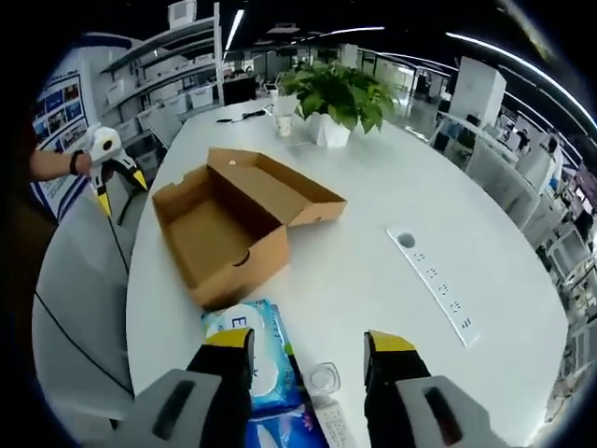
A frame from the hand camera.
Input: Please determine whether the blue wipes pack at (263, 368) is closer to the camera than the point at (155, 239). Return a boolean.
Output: true
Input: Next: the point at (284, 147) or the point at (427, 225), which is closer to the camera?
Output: the point at (427, 225)
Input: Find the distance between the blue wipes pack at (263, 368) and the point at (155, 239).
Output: roughly 39.2cm
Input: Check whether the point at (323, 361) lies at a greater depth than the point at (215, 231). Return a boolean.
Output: false
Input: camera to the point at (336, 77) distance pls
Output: roughly 41.8cm
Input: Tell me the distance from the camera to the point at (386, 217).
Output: roughly 41.4cm
